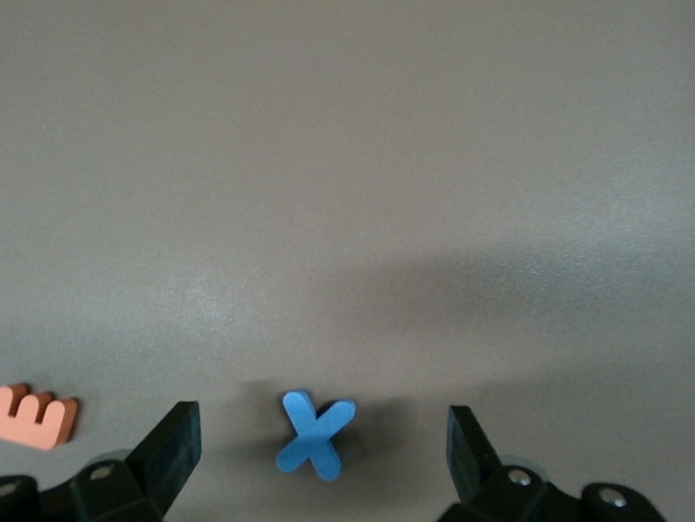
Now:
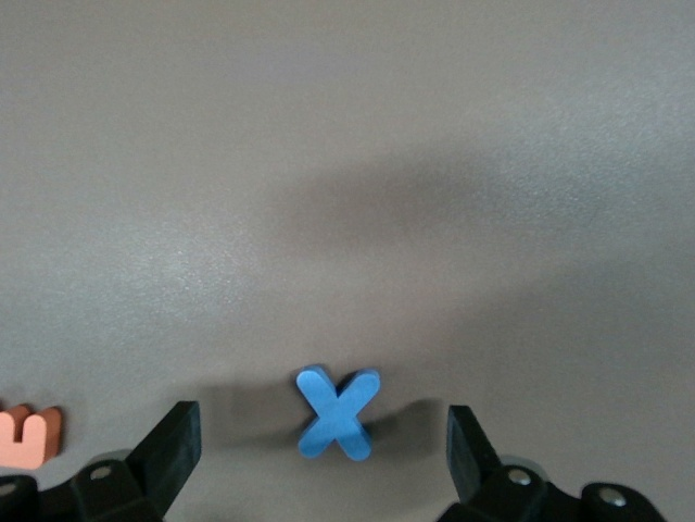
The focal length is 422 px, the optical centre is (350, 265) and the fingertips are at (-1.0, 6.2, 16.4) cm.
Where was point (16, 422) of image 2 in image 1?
[40, 405]
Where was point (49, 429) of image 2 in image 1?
[66, 416]
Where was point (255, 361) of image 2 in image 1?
[250, 379]
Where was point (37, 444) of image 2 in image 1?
[53, 428]
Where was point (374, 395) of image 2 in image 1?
[348, 422]
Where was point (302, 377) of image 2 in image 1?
[288, 398]
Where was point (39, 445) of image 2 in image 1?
[55, 429]
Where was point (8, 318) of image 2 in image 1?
[52, 315]
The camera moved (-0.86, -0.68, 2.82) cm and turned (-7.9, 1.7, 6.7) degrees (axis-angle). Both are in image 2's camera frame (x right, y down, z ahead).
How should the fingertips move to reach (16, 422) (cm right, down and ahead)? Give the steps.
Match in image 1: (40, 405)
Lens distortion: small
Corrected for the turn = (40, 405) rotated by (7.9, -1.7, -6.7) degrees = (49, 380)
Disparity in y = 380 - 422 = -42 px
Pixels from centre = 380 - 265 = 115 px
Depth = (focal length * move down - pixels from centre * move ahead) / disparity = (422 * (-0.68) - 115 * 2.82) / (-42) = (-286.96 - 324.3) / (-42) = -611.26 / (-42) = 14.6 cm
Right of the camera = (x - centre x) * depth / focal length = (16 - 350) * 14.6 / 422 = -11.6 cm
Down from the camera = (y - centre y) * depth / focal length = (422 - 265) * 14.6 / 422 = 5.4 cm
From the fingertips = (right, down, depth) - fingertips = (-11.6, 5.4, 14.6) - (-1.0, 6.2, 16.4) = (-10.6, -0.8, -1.8) cm
Between the fingers? no
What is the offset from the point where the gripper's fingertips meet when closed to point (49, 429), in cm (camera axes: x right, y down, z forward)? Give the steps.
Match in image 1: (66, 416)
Lens distortion: small
Corrected for the turn = (66, 416) rotated by (7.9, -1.7, -6.7) degrees = (76, 387)
Disparity in y = 387 - 429 = -42 px
Pixels from centre = 387 - 265 = 122 px
Depth = (focal length * move down - pixels from centre * move ahead) / disparity = (422 * (-0.68) - 122 * 2.82) / (-42) = (-286.96 - 344.04) / (-42) = -631 / (-42) = 15.0 cm
Right of the camera = (x - centre x) * depth / focal length = (49 - 350) * 15.0 / 422 = -10.7 cm
Down from the camera = (y - centre y) * depth / focal length = (429 - 265) * 15.0 / 422 = 5.8 cm
From the fingertips = (right, down, depth) - fingertips = (-10.7, 5.8, 15.0) - (-1.0, 6.2, 16.4) = (-9.7, -0.4, -1.4) cm
Between the fingers? no
